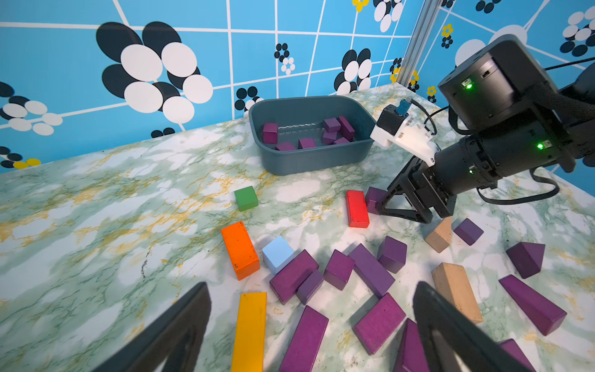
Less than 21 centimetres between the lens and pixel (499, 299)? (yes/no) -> no
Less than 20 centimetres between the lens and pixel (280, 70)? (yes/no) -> no
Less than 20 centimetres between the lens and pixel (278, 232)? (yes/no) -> no
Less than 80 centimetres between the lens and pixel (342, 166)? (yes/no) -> yes
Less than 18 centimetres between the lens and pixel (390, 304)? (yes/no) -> no
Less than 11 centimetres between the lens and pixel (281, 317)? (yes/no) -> no
